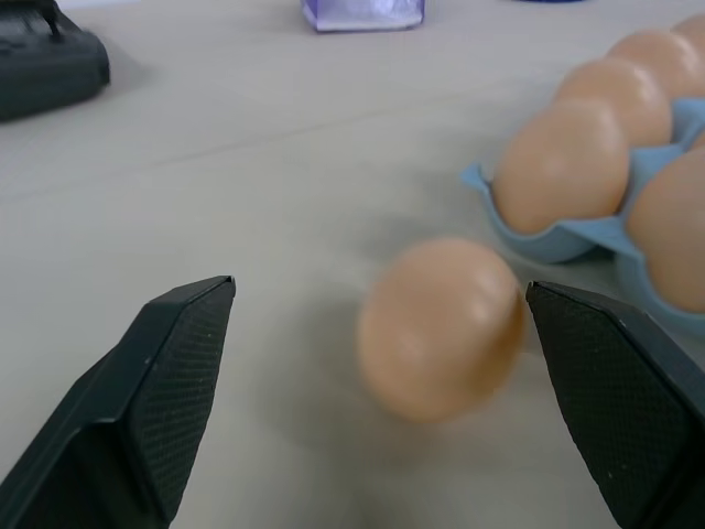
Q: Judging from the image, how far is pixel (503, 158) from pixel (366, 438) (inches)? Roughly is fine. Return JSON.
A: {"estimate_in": 4}
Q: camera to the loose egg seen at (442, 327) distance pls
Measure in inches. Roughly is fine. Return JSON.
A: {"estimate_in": 4}
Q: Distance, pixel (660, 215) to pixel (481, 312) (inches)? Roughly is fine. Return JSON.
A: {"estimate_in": 2}
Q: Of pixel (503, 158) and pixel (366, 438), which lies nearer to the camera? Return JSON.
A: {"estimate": "pixel (366, 438)"}
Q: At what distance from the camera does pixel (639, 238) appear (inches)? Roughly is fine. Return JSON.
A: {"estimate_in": 4}
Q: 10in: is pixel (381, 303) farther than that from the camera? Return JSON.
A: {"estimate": false}
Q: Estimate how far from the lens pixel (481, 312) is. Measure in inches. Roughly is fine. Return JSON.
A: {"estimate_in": 4}
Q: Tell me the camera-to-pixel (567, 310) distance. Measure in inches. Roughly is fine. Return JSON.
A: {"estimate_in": 3}
